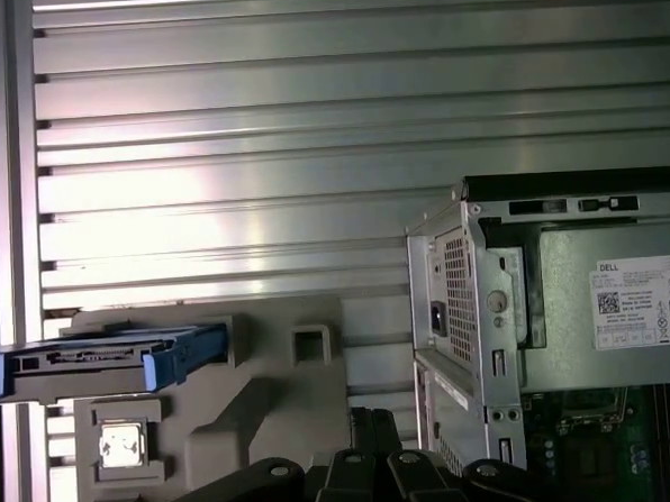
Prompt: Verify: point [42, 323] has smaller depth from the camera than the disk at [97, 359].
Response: no

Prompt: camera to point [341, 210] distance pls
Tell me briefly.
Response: I'd estimate 37.2 centimeters.

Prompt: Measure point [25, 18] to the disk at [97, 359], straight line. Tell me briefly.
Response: Around 33.8 centimeters.

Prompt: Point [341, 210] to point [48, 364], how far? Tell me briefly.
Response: Around 23.2 centimeters.

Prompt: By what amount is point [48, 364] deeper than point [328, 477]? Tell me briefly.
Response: By about 11.0 centimeters.

